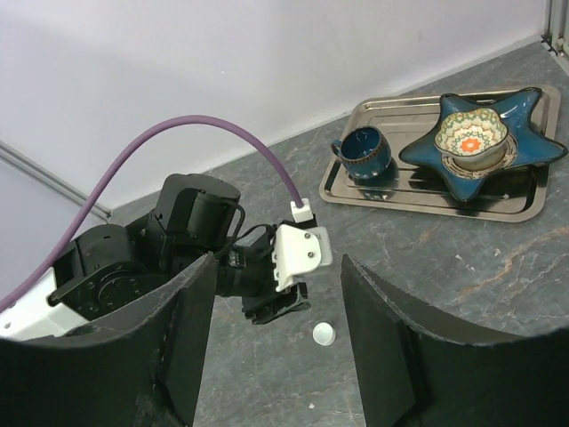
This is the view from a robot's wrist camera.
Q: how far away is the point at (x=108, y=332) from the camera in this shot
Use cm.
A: 7.2 cm
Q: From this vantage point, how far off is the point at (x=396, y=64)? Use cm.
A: 69.1 cm
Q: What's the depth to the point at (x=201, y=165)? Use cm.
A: 91.6 cm
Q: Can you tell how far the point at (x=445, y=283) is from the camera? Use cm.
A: 47.1 cm
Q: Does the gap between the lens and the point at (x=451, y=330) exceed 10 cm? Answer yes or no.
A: no
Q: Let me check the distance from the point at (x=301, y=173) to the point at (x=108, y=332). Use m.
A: 0.664 m
